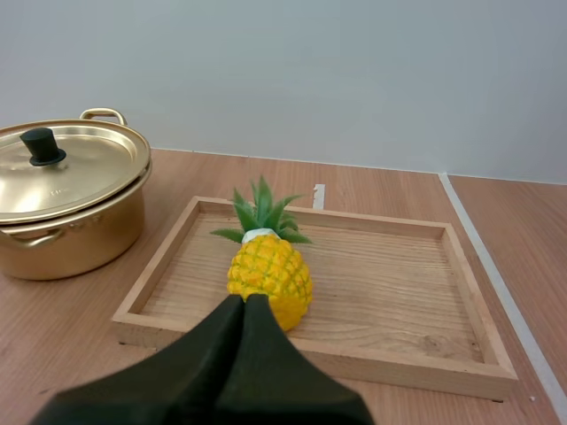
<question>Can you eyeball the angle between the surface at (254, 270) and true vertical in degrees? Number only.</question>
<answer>65</answer>
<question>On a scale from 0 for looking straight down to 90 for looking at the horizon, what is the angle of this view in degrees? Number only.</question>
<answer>55</answer>
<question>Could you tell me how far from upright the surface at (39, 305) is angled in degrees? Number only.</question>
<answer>90</answer>
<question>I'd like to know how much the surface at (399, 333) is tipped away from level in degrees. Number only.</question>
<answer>1</answer>
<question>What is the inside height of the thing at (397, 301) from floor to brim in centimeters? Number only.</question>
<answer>1.6</answer>
